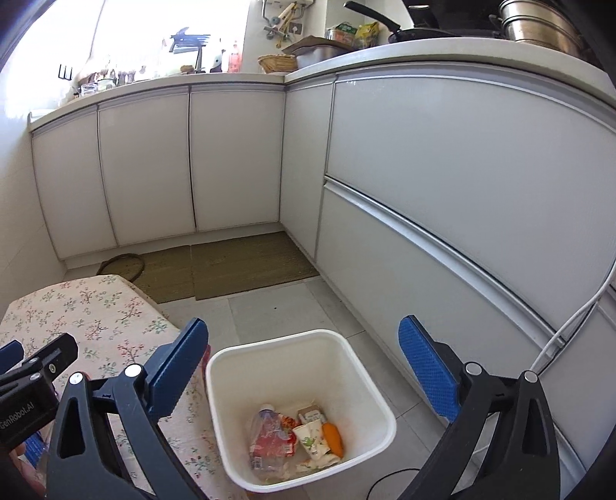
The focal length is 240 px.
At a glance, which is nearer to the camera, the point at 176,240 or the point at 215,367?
the point at 215,367

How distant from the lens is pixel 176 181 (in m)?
0.863

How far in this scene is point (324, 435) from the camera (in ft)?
1.290

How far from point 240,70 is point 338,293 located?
1431 mm

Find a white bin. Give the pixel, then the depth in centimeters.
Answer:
(300, 408), 46.8 centimeters

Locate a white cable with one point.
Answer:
(569,319)

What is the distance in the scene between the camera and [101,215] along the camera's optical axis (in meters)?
0.756

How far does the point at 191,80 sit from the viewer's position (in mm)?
654

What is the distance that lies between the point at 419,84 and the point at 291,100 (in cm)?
64.9

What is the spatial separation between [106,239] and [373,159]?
113.1 centimetres

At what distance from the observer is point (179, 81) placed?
63.7 cm

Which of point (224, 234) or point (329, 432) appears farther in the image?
point (224, 234)

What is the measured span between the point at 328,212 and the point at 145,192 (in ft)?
2.498

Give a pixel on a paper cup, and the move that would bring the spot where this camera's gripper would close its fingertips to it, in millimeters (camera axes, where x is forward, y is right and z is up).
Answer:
(311, 439), offset (247, 16, -339)

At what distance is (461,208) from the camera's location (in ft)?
1.080

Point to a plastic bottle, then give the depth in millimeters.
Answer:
(270, 435), 377 millimeters

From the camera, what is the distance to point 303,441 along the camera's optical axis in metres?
0.363

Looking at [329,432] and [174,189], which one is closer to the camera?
[329,432]

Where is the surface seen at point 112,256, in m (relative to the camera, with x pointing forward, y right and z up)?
(0.886, -0.934, -0.011)

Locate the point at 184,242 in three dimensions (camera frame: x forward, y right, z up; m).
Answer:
(1.041, -0.571, 0.058)

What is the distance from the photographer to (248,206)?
107.5 cm
